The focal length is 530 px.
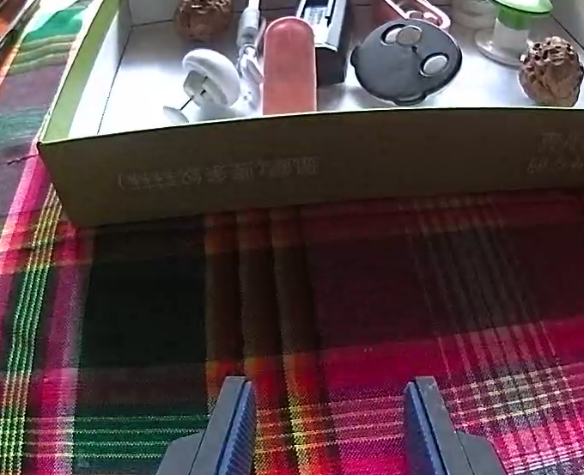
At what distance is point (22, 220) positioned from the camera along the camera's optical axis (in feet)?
0.567

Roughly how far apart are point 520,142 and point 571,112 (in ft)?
0.064

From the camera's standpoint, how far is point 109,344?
0.141 metres

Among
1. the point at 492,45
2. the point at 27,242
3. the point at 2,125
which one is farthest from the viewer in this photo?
the point at 492,45

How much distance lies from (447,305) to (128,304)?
0.093 m

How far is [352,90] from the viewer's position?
21.1 cm

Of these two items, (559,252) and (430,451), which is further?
(559,252)

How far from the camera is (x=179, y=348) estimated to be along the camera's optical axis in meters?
0.140

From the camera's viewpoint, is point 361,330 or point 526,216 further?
point 526,216

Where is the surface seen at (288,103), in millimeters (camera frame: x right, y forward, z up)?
(-1, 170, 44)

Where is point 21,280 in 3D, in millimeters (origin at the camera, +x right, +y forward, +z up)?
(-88, 156, -13)

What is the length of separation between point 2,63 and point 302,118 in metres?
0.203

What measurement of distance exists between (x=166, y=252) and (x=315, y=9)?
0.420 ft

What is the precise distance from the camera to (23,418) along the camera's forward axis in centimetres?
12.6

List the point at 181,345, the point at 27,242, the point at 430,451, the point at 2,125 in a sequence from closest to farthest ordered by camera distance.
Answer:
the point at 430,451 < the point at 181,345 < the point at 27,242 < the point at 2,125

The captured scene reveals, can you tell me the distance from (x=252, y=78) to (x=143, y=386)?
129 mm

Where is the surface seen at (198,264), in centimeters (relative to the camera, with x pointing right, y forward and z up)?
(-2.8, 15.8, -0.8)

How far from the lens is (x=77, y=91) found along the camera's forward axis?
6.87 inches

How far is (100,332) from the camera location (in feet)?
0.471

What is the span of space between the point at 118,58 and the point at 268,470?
19.2cm

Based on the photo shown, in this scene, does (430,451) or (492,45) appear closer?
(430,451)

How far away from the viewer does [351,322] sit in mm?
143

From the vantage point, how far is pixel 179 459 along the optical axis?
8.9cm
